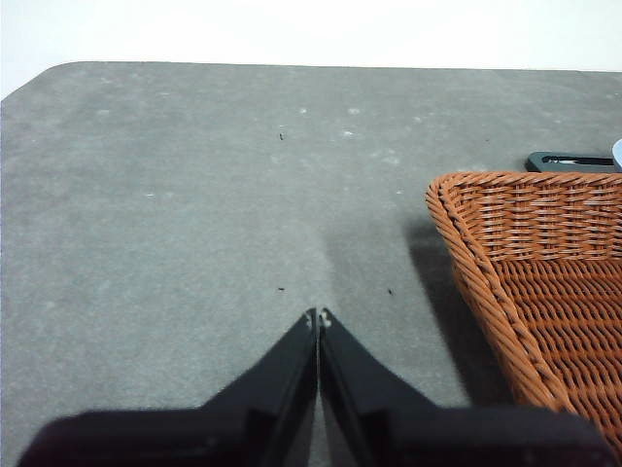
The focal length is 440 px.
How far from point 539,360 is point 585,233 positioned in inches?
6.99

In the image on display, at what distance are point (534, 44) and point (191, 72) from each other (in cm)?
56.0

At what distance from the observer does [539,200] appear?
30.7 cm

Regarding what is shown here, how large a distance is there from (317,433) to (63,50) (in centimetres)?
71.4

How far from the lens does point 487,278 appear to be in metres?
0.215

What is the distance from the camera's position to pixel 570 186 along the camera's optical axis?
0.305m

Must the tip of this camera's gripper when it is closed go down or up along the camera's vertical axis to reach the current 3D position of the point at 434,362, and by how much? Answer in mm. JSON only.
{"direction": "down", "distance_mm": 46}

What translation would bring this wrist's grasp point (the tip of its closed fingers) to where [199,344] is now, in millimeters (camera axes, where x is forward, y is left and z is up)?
(121, 68, -37)

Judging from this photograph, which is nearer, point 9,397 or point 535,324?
point 9,397

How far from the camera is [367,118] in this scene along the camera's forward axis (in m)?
0.550

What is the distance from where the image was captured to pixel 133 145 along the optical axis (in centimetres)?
45.8

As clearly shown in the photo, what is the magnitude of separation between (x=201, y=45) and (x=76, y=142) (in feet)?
1.047

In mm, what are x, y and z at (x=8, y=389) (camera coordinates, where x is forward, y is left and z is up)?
(225, 158, -79)

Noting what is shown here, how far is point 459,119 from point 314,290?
0.370 metres

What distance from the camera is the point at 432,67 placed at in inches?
29.33

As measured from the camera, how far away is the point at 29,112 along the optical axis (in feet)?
1.695

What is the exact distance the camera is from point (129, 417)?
5.6 cm

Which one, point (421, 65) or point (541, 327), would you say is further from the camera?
point (421, 65)

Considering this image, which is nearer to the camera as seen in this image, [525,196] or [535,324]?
[535,324]

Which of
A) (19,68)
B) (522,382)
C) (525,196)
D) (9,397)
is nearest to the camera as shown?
(522,382)

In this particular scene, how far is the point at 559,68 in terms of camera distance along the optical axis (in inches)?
30.22

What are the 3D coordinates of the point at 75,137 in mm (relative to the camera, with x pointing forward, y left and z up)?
(465, 255, 101)

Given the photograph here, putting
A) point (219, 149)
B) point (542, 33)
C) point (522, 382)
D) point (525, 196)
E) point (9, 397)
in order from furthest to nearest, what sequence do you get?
point (542, 33), point (219, 149), point (525, 196), point (9, 397), point (522, 382)

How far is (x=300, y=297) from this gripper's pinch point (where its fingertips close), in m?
0.157

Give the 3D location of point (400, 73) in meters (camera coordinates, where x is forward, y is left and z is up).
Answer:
(0.709, -0.132, 0.258)

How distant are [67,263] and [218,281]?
0.106 meters

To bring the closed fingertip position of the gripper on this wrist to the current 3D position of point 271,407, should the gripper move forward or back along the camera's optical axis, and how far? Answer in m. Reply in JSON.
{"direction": "back", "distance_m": 0.055}
